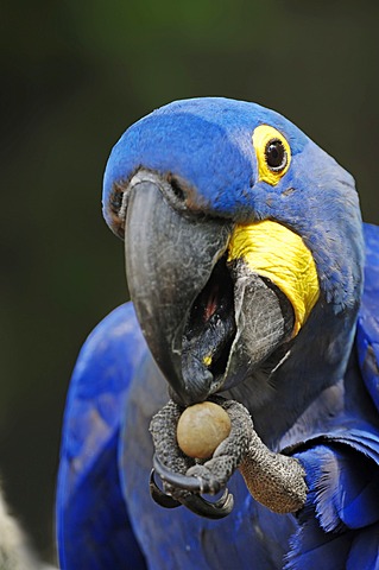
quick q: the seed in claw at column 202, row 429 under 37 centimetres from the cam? no
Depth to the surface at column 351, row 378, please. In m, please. Its depth is about 0.787 metres.
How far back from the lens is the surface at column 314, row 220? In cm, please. It's roughly 72.2 centimetres from the lens.
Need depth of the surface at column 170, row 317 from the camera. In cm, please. It's roughly 64.8 centimetres from the lens.
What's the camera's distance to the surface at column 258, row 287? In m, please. 0.686 metres, roughly.
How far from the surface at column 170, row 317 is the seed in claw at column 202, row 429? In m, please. They're about 0.048 metres apart.
